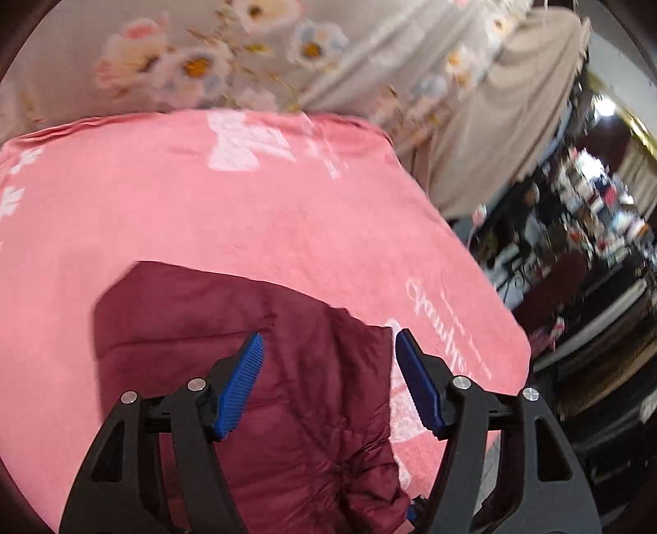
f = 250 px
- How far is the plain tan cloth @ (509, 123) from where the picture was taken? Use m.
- Somewhere near 0.661 metres.
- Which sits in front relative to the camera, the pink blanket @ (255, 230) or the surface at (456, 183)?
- The pink blanket @ (255, 230) is closer to the camera.
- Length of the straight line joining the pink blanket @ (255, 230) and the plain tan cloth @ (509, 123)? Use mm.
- 984 millimetres or so.
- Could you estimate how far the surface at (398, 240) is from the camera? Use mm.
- The camera is 512 millimetres from the surface at (398, 240).
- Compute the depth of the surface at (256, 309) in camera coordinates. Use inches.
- About 11.2 inches.
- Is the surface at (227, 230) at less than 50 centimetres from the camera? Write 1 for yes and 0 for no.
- 1
